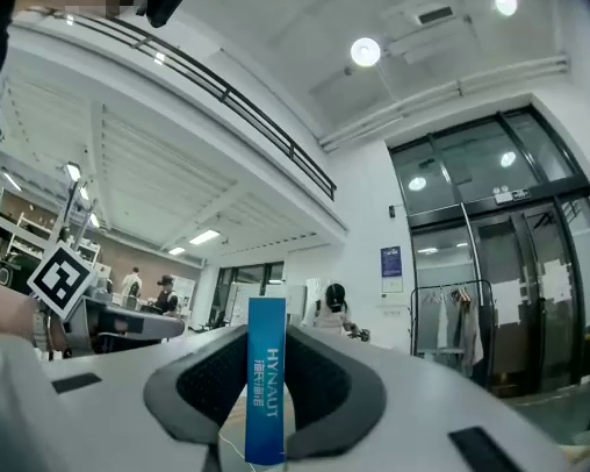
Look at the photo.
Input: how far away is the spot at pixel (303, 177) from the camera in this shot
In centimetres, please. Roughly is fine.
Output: approx. 215 cm
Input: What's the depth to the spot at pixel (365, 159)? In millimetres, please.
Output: approx. 3359 mm
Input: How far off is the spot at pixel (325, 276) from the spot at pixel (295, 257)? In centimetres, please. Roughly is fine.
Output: approx. 82 cm
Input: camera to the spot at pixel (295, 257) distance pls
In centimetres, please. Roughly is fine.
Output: approx. 352 cm
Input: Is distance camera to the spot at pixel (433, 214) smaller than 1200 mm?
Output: no
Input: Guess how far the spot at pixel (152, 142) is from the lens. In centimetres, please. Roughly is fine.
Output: approx. 141 cm
